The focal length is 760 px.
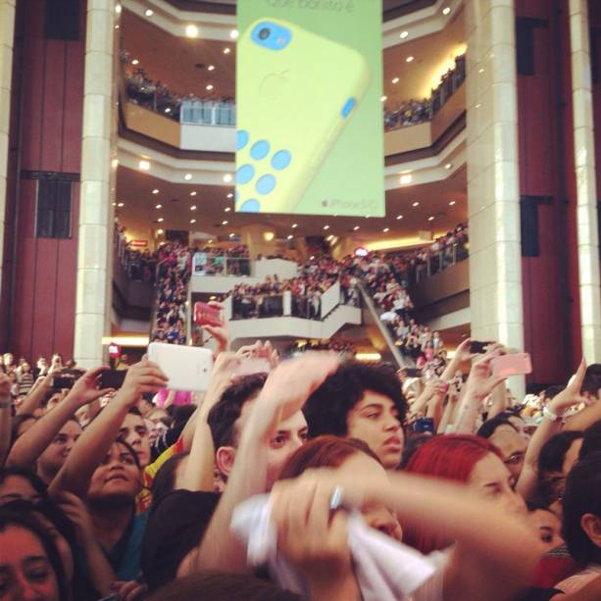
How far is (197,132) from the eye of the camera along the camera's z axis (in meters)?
20.6

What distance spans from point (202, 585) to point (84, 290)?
12.2 metres

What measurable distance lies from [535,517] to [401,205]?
20.9 m

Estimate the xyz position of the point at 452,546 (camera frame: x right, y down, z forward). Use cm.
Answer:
(27, 43, 135)

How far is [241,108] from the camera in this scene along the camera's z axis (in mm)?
10961

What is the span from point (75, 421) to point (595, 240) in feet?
38.2

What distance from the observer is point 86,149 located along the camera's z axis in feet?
42.2

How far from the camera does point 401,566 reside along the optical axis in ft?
3.60

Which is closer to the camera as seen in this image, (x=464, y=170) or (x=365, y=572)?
(x=365, y=572)

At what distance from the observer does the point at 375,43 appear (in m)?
12.0

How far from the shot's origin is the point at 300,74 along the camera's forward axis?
11.1 m

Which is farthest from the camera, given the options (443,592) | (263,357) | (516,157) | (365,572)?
(516,157)

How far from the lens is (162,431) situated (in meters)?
4.16

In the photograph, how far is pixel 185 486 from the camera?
206 cm

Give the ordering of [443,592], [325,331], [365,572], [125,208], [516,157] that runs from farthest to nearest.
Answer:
[125,208]
[325,331]
[516,157]
[443,592]
[365,572]

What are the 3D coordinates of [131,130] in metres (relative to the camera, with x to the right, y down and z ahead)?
(-4.22, -4.24, 19.08)

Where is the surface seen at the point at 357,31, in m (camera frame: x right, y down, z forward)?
(0.89, -4.21, 11.96)

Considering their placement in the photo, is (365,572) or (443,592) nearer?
(365,572)

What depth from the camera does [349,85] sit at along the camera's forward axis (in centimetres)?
1148

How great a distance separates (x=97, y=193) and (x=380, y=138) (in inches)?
190

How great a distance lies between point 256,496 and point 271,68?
10425mm

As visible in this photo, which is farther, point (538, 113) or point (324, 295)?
point (324, 295)

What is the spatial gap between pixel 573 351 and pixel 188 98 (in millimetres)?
13132
